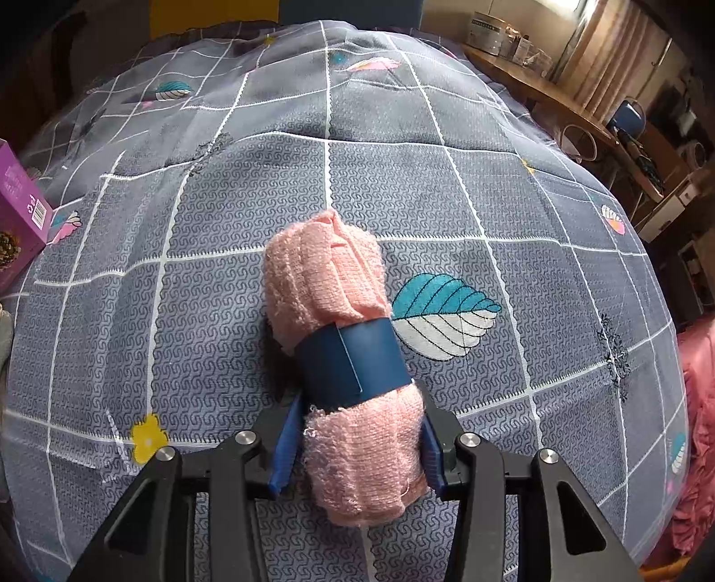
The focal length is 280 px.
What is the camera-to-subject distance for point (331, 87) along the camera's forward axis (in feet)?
0.763

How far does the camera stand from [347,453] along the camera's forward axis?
0.265 feet

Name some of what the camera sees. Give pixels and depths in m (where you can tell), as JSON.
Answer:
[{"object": "dark blue paper band", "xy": [353, 364]}, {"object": "rolled pink towel", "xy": [344, 341], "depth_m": 0.098}, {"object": "bedspread", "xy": [222, 224], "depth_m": 0.158}]

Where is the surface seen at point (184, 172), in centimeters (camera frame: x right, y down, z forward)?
(-13.7, -9.8, 17.5)

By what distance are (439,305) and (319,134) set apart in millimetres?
169

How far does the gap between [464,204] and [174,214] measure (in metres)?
0.210

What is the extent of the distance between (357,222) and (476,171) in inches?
5.27

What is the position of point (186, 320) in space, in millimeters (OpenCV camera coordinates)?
(-92, 14, 128)

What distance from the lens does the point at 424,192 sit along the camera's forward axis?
19.2 cm

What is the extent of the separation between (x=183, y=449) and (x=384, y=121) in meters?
0.292

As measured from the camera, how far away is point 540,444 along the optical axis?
116mm

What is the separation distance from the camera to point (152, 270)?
0.138m

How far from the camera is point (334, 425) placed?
8.5 cm

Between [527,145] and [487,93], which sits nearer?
[527,145]

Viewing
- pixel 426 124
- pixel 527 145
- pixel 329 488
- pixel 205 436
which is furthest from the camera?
pixel 527 145

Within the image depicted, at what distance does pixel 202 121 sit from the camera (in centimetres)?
21.4

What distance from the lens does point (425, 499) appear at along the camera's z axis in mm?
99

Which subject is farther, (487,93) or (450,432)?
(487,93)
